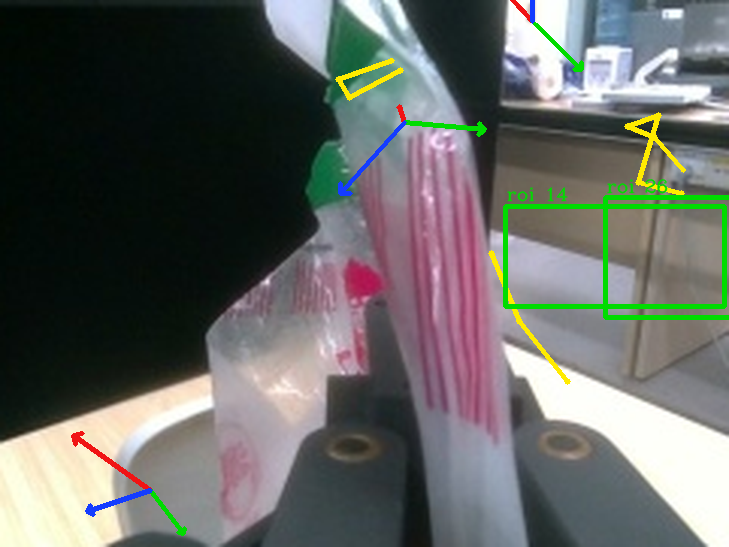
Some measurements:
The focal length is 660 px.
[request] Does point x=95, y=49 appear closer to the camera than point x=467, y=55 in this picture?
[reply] yes
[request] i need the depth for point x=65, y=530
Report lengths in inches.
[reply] 17.6 inches
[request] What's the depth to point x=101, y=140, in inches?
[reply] 40.9 inches
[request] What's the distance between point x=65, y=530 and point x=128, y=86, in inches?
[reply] 30.6 inches
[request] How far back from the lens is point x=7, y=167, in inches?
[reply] 38.7 inches
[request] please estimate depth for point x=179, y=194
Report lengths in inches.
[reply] 44.1 inches
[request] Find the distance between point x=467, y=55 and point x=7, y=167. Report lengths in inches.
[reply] 32.9 inches
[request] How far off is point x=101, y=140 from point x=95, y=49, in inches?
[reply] 5.4 inches
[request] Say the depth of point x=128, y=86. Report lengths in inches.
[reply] 41.0 inches
